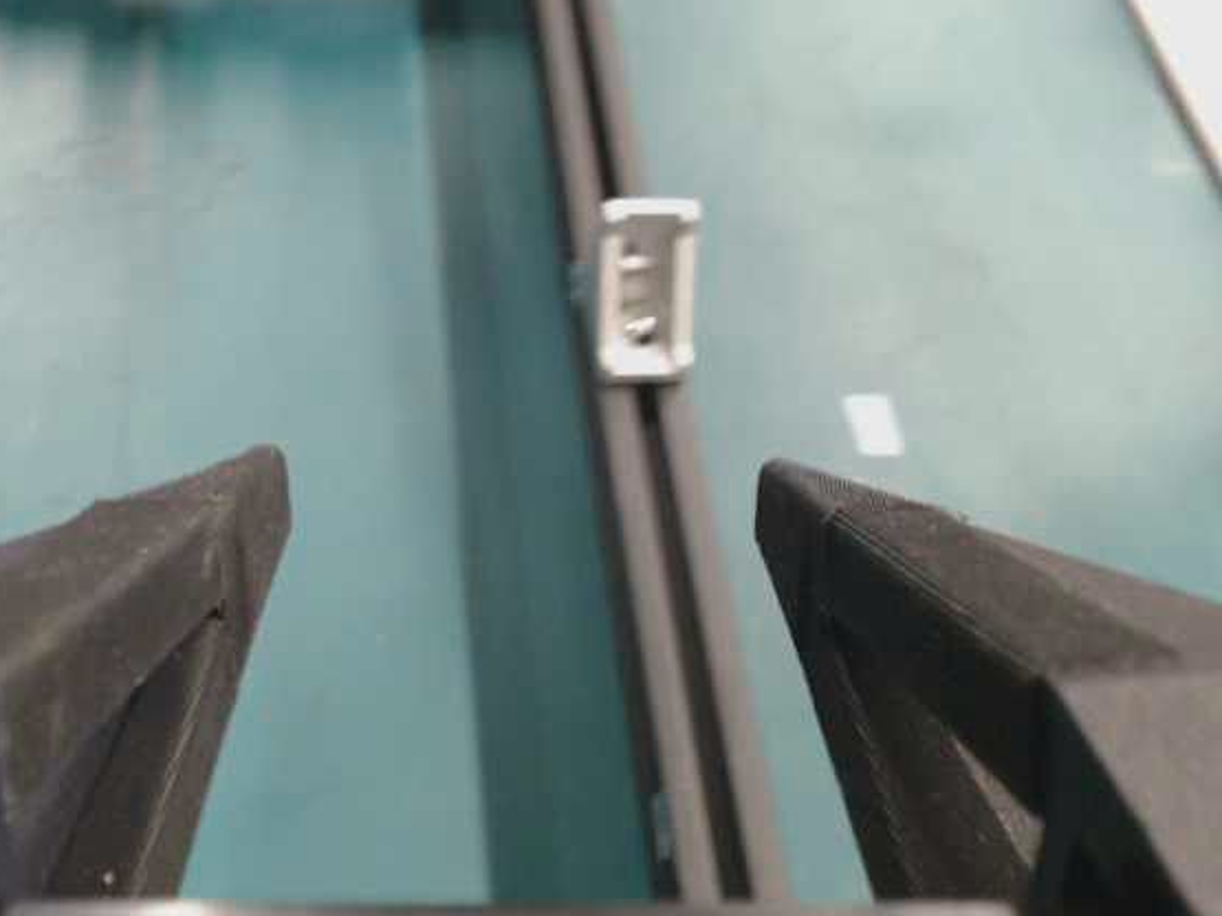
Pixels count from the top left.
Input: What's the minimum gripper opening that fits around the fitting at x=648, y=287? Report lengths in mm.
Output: 21 millimetres.
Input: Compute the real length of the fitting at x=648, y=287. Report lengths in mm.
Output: 38 millimetres.
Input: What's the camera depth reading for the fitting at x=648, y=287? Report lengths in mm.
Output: 308 millimetres.
